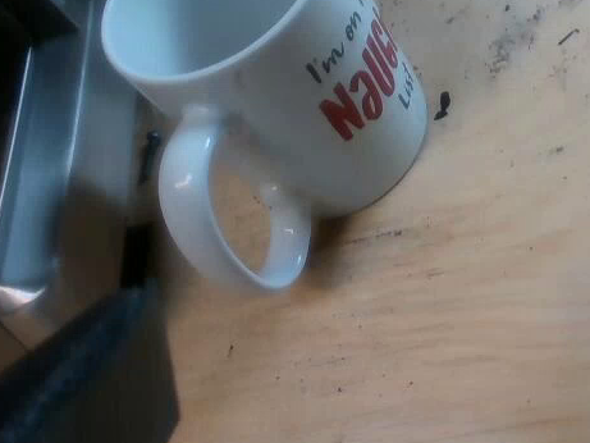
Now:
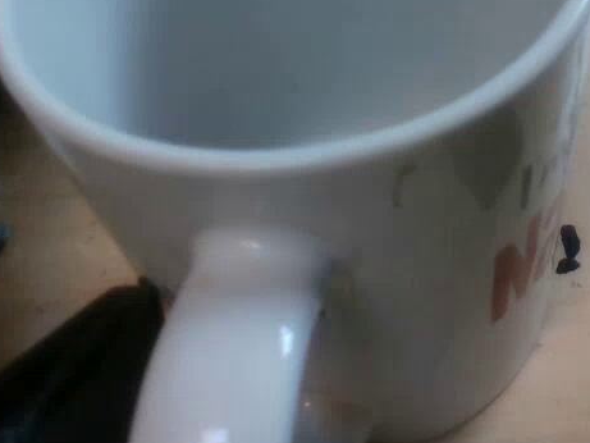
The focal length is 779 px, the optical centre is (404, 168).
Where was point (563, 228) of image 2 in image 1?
[442, 94]
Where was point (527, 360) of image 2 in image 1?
[411, 166]
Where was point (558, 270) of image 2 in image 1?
[435, 118]
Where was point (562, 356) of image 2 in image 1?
[430, 162]
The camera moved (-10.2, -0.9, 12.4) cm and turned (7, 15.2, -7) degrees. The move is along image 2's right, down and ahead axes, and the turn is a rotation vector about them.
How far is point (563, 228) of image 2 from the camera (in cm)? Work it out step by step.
Match in image 1: (442, 94)
Lens distortion: small
Without the rotation = (442, 94) rotated by (-7, -15.2, 7) degrees = (236, 182)
Shift in x = 236 − 563 = -327 px
Pixels from centre = 236 − 404 = -168 px
Depth = (focal length × move right − pixels from centre × move ahead) ÷ shift = (779 × (-10.2) − (-168) × 12.4) ÷ (-327) = (-7945.8 − (-2083.2)) ÷ (-327) = -5862.6 ÷ (-327) = 17.9 cm
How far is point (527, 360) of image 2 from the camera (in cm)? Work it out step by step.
Match in image 1: (411, 166)
Lens distortion: small
Without the rotation = (411, 166) rotated by (-7, -15.2, 7) degrees = (194, 251)
Shift in x = 194 − 527 = -333 px
Pixels from centre = 194 − 404 = -210 px
Depth = (focal length × move right − pixels from centre × move ahead) ÷ shift = (779 × (-10.2) − (-210) × 12.4) ÷ (-333) = (-7945.8 − (-2604)) ÷ (-333) = -5341.8 ÷ (-333) = 16.0 cm
